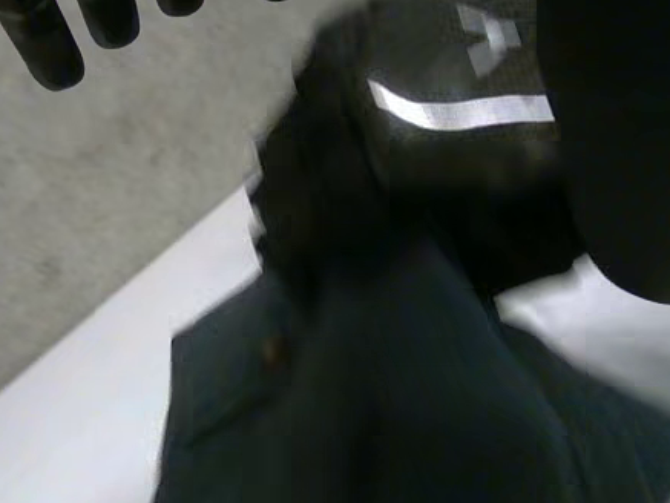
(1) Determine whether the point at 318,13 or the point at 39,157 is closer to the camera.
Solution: point at 39,157
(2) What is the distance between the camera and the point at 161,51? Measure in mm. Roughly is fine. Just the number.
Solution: 786
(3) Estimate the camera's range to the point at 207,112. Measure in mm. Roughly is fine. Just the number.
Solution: 850
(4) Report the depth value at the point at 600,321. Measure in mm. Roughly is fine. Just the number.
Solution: 351
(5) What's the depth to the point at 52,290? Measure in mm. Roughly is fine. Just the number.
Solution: 652
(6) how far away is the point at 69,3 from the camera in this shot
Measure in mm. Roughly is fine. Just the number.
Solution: 676
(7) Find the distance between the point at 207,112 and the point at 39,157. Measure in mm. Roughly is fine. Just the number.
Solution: 270
